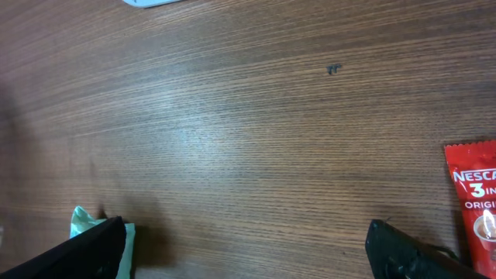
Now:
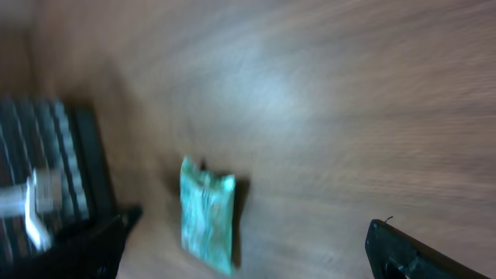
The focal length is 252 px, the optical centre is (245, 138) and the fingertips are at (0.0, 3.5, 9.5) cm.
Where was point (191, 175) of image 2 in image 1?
[85, 224]
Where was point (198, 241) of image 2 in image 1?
out of view
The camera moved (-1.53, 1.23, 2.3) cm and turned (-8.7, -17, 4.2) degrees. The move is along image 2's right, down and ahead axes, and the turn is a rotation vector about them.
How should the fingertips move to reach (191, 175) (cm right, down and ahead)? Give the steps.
Same point in image 1: (85, 224)
Lens distortion: small
Corrected for the turn = (85, 224) rotated by (8.7, 17, -4.2) degrees = (184, 182)
Parallax in x = 184 - 191 = -7 px, too small to triangulate
Estimated depth ~ 28.9 cm
Right of the camera = (x - centre x) * depth / focal length = (191 - 245) * 28.9 / 252 = -6.2 cm
Down from the camera = (y - centre y) * depth / focal length = (175 - 138) * 28.9 / 252 = 4.2 cm
From the fingertips = (right, down, depth) - fingertips = (-6.2, 4.2, 28.9) - (0.0, 3.5, 9.5) = (-6.2, 0.7, 19.4) cm
Between the fingers? no
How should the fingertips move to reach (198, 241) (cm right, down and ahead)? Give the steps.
Same point in image 1: out of view, so can't triangulate
Estimated depth ~ 29.4 cm
Right of the camera = (x - centre x) * depth / focal length = (198 - 245) * 29.4 / 252 = -5.5 cm
Down from the camera = (y - centre y) * depth / focal length = (241 - 138) * 29.4 / 252 = 12.0 cm
From the fingertips = (right, down, depth) - fingertips = (-5.5, 12.0, 29.4) - (0.0, 3.5, 9.5) = (-5.5, 8.5, 19.9) cm
Between the fingers? no
